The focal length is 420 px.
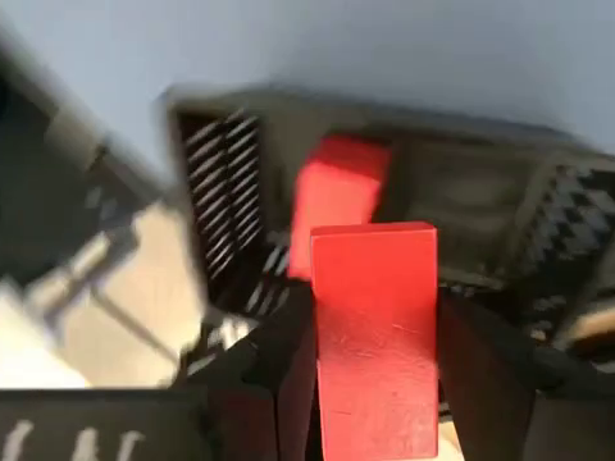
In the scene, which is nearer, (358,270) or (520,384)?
(520,384)

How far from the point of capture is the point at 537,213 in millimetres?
176

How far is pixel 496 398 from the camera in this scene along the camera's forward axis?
6.7 cm

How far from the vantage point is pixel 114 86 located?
216 mm

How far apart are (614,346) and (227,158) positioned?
8.35 inches

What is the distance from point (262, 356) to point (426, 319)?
0.042 m

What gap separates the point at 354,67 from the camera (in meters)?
0.171

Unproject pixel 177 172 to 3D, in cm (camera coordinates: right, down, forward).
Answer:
(-4.8, -2.2, 15.8)

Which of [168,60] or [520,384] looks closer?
[520,384]

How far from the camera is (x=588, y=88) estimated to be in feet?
0.483

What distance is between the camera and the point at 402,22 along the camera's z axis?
15.5cm

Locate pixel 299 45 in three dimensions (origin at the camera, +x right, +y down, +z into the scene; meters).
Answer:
(-0.003, -0.077, 0.173)

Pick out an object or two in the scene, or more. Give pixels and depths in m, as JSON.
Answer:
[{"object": "red block", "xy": [376, 336], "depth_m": 0.094}]

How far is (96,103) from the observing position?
0.227 metres

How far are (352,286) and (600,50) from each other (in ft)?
0.424

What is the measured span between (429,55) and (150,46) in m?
0.127

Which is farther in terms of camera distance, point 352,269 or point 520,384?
point 352,269

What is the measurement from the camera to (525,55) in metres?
0.148
